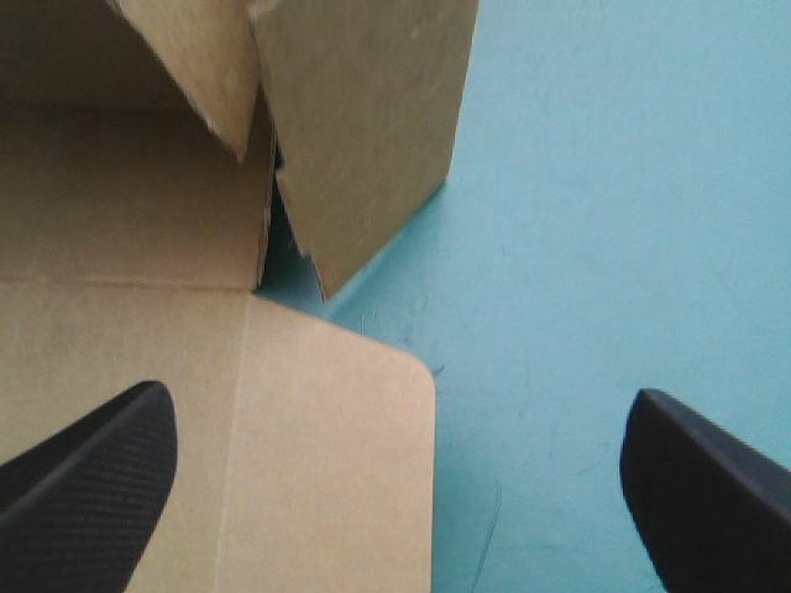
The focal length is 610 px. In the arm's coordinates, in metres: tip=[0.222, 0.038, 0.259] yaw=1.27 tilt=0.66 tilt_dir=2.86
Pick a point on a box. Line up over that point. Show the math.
Box: pixel (136, 221)
Where the gripper would land: (395, 444)
Error right in the image ~ -0.138 m
Error up in the image ~ 0.109 m
Image right, in the arm's axes = (cos(yaw), sin(yaw)) = (cos(1.27), sin(1.27)) = (0.296, 0.955)
Image up, in the arm's axes = (-sin(yaw), cos(yaw)) = (-0.955, 0.296)
Move = error right * image right + error up * image up = -0.138 * (0.296, 0.955) + 0.109 * (-0.955, 0.296) = (-0.145, -0.100) m
New position = tip + move = (0.222, 0.038) + (-0.145, -0.100) = (0.077, -0.062) m
Length of the move = sqrt((-0.145)**2 + (-0.100)**2) = 0.176 m
Already lined up (within 0.02 m)? 0.176 >= 0.02, so no
